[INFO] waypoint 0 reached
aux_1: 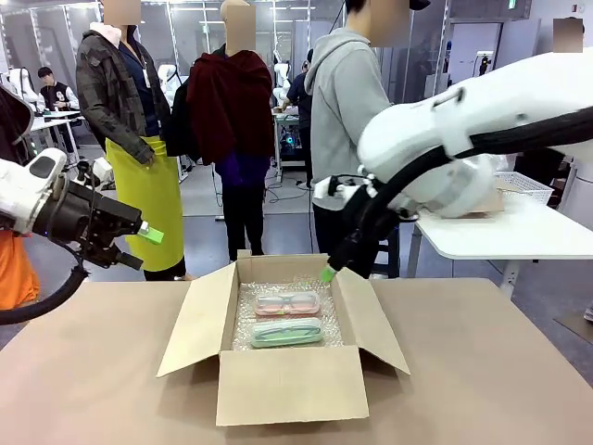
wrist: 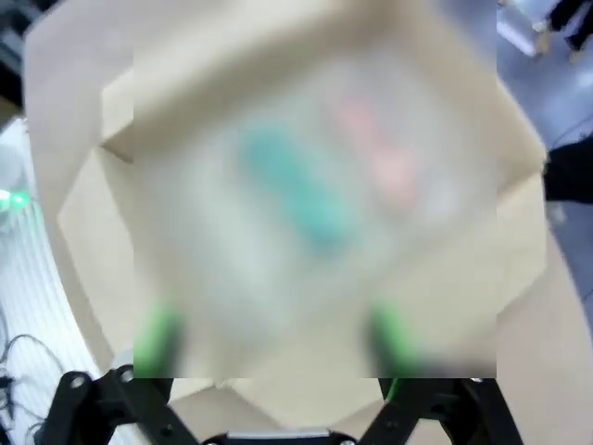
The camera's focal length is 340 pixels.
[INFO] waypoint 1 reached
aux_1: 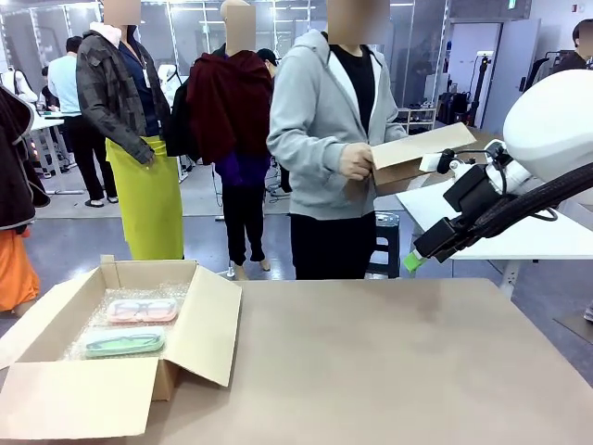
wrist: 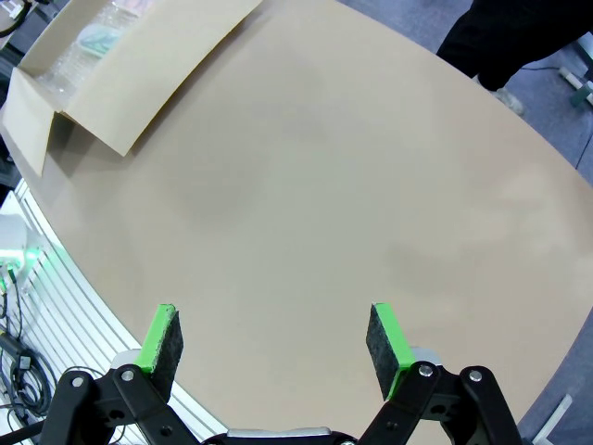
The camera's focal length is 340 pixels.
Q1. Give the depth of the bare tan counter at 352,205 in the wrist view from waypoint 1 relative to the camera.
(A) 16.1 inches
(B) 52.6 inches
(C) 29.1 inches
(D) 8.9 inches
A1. (A)

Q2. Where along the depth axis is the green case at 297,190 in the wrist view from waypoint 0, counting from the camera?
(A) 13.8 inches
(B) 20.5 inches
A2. (A)

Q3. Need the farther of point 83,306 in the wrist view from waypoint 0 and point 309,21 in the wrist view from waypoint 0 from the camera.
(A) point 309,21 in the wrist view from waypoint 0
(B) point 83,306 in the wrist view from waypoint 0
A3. (B)

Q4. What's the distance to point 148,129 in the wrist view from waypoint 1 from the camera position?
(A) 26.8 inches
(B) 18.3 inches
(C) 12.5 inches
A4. (B)

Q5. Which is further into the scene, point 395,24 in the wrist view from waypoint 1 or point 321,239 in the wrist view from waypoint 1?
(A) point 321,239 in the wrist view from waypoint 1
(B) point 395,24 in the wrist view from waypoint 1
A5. (B)

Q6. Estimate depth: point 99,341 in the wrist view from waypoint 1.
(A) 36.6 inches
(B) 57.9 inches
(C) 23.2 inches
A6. (C)

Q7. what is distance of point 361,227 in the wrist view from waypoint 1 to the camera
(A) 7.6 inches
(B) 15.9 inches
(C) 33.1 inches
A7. (B)

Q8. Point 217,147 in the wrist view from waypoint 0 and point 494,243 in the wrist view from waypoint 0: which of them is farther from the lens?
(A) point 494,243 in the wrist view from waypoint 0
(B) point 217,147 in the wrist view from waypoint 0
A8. (B)

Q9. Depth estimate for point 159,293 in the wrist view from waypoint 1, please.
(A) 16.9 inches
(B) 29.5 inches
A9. (A)

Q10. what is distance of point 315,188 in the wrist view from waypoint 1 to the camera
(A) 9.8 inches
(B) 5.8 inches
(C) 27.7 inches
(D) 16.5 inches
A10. (D)

